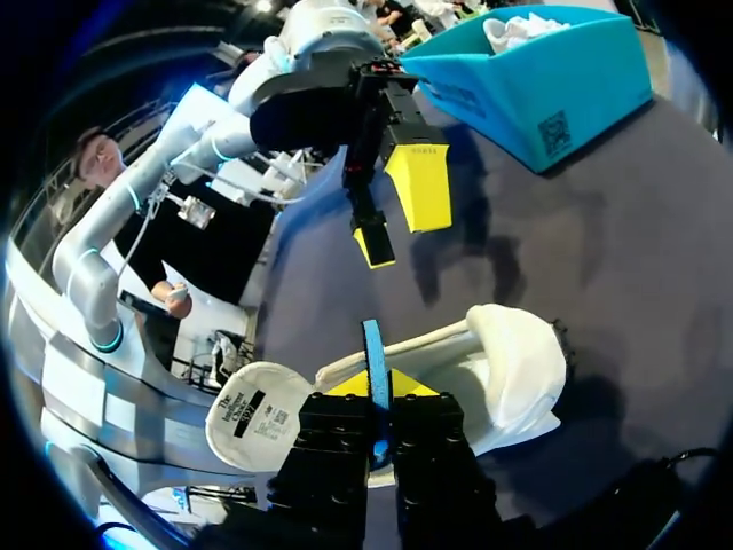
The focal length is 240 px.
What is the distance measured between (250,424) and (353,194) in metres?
0.197

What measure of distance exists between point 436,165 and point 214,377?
2.361 m

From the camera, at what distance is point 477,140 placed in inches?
11.57

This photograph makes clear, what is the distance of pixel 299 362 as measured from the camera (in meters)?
0.358

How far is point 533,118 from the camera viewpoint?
0.499ft

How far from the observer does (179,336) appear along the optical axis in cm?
191.5

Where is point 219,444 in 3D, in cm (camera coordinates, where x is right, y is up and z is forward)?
(-9.1, -9.1, 8.8)

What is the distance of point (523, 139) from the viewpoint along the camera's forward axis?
7.03 inches

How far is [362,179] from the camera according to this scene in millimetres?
199

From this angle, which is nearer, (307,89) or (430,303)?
(307,89)

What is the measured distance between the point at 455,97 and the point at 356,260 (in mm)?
291

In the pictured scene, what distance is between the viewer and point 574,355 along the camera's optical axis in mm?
131

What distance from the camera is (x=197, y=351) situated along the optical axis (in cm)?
206.3

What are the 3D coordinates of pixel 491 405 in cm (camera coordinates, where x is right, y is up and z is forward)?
(4.0, -4.6, 7.4)

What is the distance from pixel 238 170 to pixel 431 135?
15.651 ft

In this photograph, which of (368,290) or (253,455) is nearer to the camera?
(253,455)

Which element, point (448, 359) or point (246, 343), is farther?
point (246, 343)
